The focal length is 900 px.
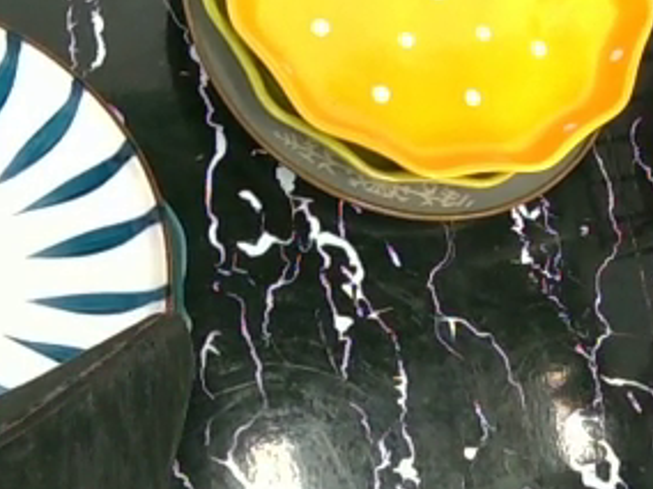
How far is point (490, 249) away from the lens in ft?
1.397

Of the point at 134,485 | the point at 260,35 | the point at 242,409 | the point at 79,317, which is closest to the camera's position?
the point at 134,485

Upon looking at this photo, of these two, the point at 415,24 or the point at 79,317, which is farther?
the point at 415,24

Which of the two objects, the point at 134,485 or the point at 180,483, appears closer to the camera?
the point at 134,485

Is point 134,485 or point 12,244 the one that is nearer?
point 134,485

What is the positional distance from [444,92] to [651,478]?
0.702ft

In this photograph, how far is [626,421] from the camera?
424 mm

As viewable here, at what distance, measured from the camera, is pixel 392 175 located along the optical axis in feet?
1.206

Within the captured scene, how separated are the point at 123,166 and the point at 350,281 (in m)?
0.114

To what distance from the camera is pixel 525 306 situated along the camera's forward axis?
424mm

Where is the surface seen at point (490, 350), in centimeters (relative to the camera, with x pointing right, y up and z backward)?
(7.7, -5.0, -41.5)

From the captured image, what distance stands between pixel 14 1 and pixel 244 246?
14.0 centimetres

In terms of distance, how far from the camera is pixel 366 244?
0.412 meters

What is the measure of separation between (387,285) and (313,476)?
3.51 inches

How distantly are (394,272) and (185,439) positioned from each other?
0.378ft

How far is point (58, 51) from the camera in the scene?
15.62 inches

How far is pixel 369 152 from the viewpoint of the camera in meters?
0.368

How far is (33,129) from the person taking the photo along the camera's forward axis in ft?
1.131

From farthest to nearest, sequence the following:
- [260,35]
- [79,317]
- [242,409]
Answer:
[242,409], [260,35], [79,317]

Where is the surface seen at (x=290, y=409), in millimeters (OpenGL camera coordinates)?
(-14, -70, -388)

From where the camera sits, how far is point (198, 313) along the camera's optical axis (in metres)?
0.388

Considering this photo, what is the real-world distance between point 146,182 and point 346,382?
0.123 metres

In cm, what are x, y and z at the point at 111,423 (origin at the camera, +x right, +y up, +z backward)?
(-2.7, -2.3, -11.9)
